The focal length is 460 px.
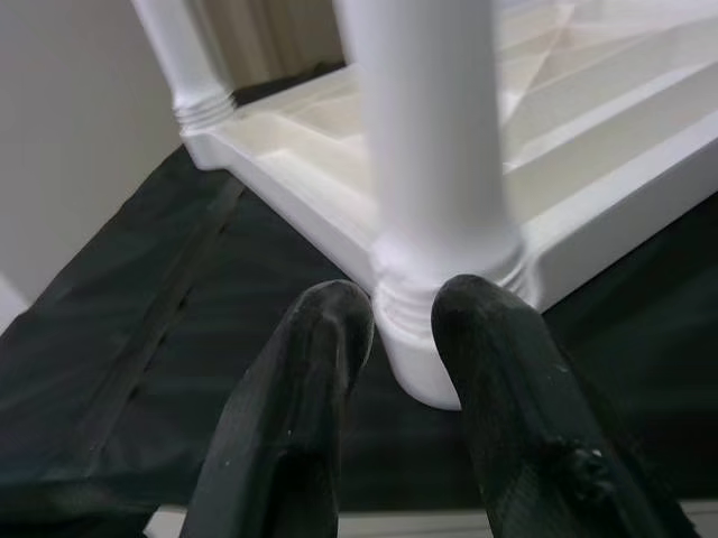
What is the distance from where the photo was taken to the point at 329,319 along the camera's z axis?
78 mm

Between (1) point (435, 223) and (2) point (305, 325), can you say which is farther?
(1) point (435, 223)

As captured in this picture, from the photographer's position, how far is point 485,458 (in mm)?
72

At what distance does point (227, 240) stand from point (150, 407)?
0.127 meters

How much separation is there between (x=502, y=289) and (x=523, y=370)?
25 mm

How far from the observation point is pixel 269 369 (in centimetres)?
6.6

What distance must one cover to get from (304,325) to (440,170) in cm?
5.0

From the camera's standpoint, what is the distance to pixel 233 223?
12.19 inches

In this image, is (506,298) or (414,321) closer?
(506,298)

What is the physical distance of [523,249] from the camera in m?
0.129

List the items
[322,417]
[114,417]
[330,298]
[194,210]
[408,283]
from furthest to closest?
[194,210] → [114,417] → [408,283] → [330,298] → [322,417]

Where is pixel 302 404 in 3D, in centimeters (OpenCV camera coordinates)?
(-0.8, 1.8, 6.1)

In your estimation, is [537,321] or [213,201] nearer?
[537,321]

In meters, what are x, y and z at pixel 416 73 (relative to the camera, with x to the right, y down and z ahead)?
(0.010, -0.039, 0.092)

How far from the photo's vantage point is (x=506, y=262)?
0.122 m

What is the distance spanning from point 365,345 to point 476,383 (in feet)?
0.087

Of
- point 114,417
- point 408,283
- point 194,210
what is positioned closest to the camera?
point 408,283

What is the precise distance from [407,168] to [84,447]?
17.2 centimetres

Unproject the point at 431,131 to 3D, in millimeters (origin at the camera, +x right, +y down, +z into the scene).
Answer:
(14, -29, 99)

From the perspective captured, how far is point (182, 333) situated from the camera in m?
0.223

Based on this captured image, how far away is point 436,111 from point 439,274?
0.130ft

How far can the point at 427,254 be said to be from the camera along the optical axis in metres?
0.115

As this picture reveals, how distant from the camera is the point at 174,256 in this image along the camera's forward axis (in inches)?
11.53
